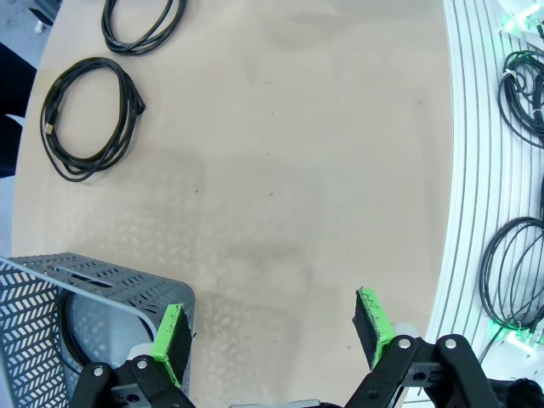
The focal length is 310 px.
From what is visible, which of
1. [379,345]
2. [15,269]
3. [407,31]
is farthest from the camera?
[407,31]

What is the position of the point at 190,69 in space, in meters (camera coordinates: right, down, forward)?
(-0.096, -0.165, 0.333)

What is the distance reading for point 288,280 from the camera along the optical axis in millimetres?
331

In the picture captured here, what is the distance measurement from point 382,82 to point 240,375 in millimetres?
388

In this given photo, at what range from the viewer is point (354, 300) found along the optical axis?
32.8 cm

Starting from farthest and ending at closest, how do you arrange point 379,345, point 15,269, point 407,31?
point 407,31 → point 15,269 → point 379,345

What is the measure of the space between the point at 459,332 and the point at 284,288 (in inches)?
15.30

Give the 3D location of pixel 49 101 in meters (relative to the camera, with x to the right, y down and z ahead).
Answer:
(-0.306, -0.147, 0.329)

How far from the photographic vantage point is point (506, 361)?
41.4cm

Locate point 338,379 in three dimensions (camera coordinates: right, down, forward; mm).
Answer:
(82, 209, 330)

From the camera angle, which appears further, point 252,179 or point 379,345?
point 252,179

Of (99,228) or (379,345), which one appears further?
(99,228)

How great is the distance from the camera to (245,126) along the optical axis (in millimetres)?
331

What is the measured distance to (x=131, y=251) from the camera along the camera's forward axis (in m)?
0.34

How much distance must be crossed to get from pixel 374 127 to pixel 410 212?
4.10 inches

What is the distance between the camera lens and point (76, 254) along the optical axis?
34.0 cm

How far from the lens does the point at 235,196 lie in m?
0.33

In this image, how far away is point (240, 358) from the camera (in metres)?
0.33

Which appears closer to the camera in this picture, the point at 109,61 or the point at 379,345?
the point at 379,345

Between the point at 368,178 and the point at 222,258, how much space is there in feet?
0.60

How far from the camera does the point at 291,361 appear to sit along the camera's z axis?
13.07 inches

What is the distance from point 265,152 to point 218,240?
10.9 centimetres

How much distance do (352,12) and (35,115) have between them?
0.46 m
